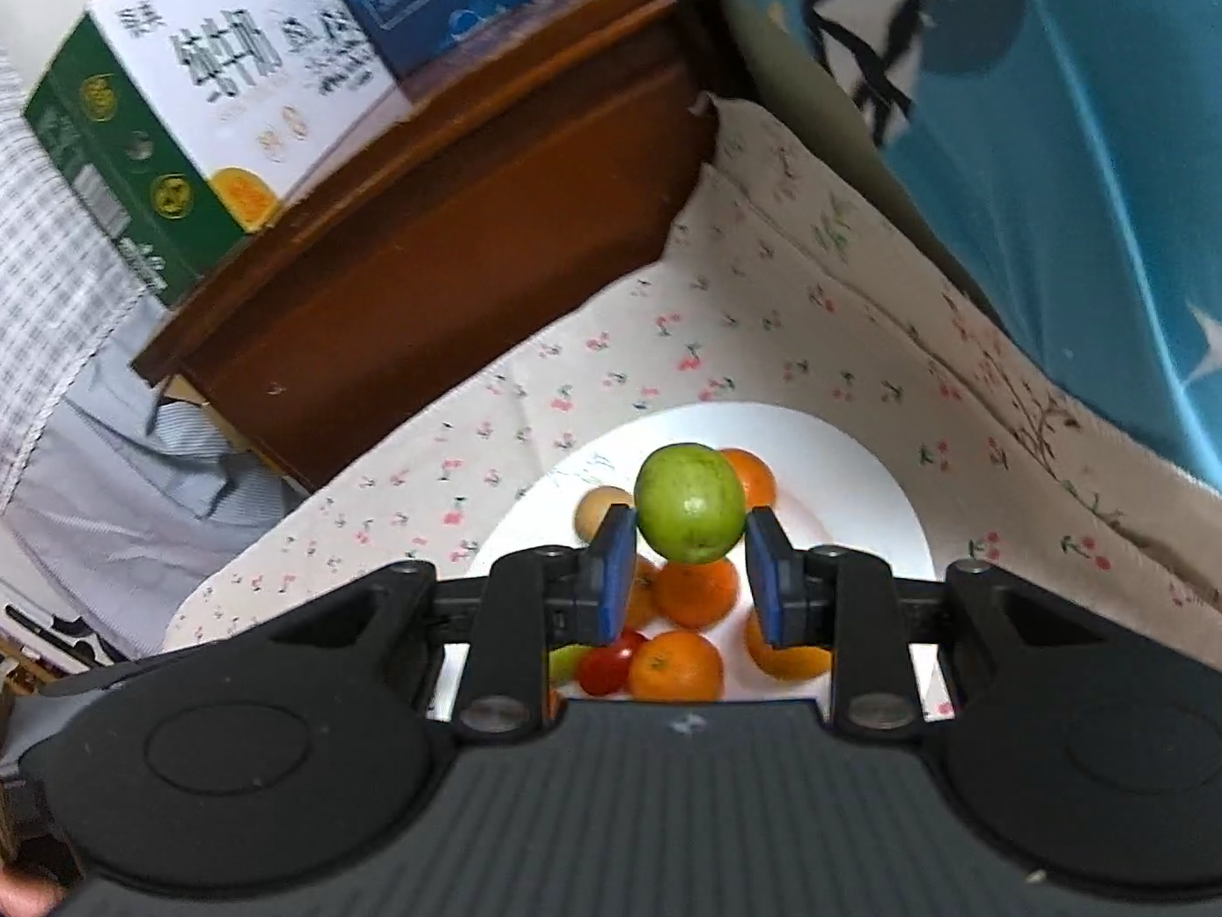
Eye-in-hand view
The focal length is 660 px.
the depth move for the green fruit at (688, 491) to reach the white plate at (839, 496), relative to the camera, is farther
to get centred horizontally in the frame, the white plate at (839, 496) needs to go left.
In image terms, the vertical direction the orange at (673, 667) must move to reach the white plate at (839, 496) is up.
Considering only the image's vertical axis, the way the orange at (673, 667) lies from the green fruit at (688, 491) is down.
